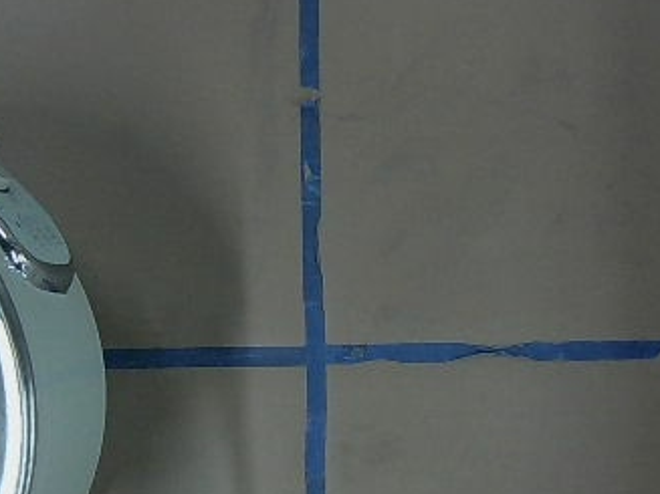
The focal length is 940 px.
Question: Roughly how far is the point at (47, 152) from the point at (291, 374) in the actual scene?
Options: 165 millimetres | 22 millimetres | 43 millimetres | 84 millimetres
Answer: 165 millimetres

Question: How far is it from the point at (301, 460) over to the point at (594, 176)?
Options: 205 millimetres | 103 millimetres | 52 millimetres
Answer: 205 millimetres

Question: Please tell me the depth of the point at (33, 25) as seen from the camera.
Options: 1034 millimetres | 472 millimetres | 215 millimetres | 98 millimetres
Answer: 472 millimetres

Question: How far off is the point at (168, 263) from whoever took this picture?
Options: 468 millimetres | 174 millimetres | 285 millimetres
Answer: 468 millimetres

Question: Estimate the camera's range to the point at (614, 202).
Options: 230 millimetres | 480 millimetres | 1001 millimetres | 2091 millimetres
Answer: 480 millimetres

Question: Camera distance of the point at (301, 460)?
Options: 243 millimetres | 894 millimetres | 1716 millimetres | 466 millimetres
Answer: 466 millimetres

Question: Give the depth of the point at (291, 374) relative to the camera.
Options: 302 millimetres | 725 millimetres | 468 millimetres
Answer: 468 millimetres

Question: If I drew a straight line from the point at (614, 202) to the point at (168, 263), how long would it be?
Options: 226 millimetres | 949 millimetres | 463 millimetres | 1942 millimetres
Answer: 226 millimetres

